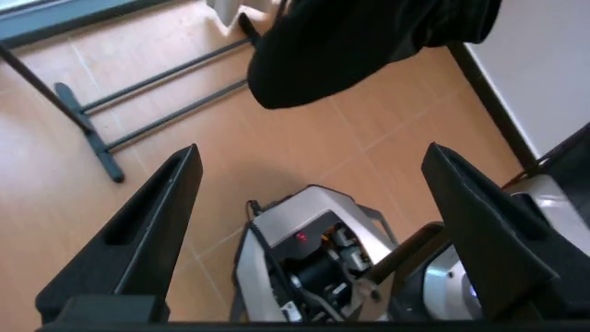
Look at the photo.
Q: Ranking the surface at <414, 272> and the surface at <316, 246> by distance from the camera, which comes out farther?
a) the surface at <414, 272>
b) the surface at <316, 246>
A: b
Q: Say how far the surface at <23, 154> is from the surface at <316, 246>.
a) 56.1cm
b) 101.5cm
c) 31.1cm
d) 183.3cm
A: b
Q: Q: distance between the surface at <274, 265> and the surface at <414, 272>?
a) 14.7cm
b) 29.9cm
c) 61.0cm
d) 124.5cm
A: c
Q: does the camera sit more than 140cm from the surface at <274, 265>
a) Yes
b) No
A: b
Q: How far does the camera sit from the surface at <23, 154>?
a) 25.7cm
b) 98.9cm
c) 63.1cm
d) 40.3cm
A: b
Q: Roughly how far is the surface at <202, 270> from the surface at <153, 116> in the actual scene?
a) 505.2cm
b) 60.1cm
c) 122.2cm
d) 248.5cm
A: b
Q: If I'm looking through this camera, how far away is the surface at <258, 209>?
a) 96.4cm
b) 49.1cm
A: a
Q: how far away is the surface at <202, 270> from the camera in this shot
a) 108.2cm
b) 76.9cm
c) 54.6cm
A: a
